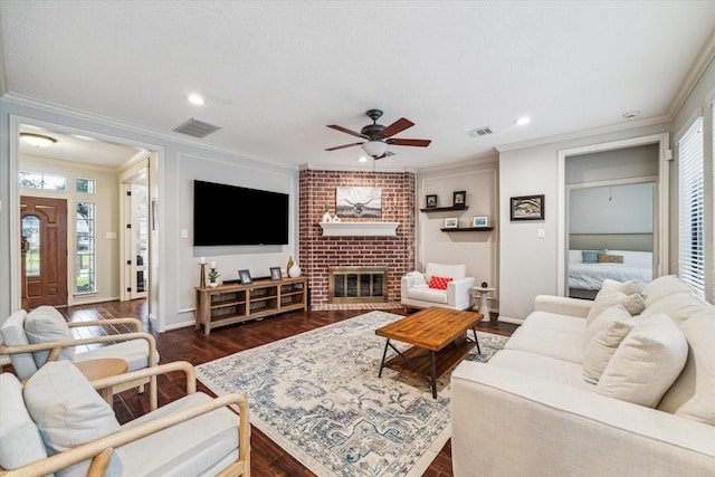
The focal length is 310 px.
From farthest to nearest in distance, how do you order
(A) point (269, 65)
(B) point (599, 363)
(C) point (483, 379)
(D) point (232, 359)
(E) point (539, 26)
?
(D) point (232, 359), (A) point (269, 65), (E) point (539, 26), (B) point (599, 363), (C) point (483, 379)

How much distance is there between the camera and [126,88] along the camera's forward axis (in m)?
2.64

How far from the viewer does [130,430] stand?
3.30ft

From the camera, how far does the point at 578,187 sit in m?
4.09

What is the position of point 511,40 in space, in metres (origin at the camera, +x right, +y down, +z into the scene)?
(1.00, -1.29, 1.99)

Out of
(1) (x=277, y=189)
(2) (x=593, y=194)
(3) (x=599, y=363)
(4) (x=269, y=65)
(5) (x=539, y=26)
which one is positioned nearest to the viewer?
(3) (x=599, y=363)

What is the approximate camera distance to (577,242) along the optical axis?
637 centimetres

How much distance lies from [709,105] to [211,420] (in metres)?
3.60

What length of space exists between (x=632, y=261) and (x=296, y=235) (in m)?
6.12

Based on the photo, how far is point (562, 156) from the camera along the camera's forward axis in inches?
150

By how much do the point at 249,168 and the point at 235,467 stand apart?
4178mm

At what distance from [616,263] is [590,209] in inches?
46.0

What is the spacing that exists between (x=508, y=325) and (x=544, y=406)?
10.8 ft

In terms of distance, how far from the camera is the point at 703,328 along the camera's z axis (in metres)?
1.19

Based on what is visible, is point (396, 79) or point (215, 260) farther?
point (215, 260)

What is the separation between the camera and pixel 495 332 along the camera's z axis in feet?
12.3

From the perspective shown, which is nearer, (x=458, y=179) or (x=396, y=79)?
(x=396, y=79)

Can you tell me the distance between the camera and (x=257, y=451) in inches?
66.6

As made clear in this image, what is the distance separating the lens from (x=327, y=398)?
2.21 m

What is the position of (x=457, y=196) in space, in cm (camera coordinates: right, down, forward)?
(166, -71, 509)

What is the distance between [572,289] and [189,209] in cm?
644

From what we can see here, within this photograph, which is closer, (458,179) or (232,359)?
(232,359)

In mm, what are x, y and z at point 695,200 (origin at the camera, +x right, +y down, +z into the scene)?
(2822, -317, 2553)
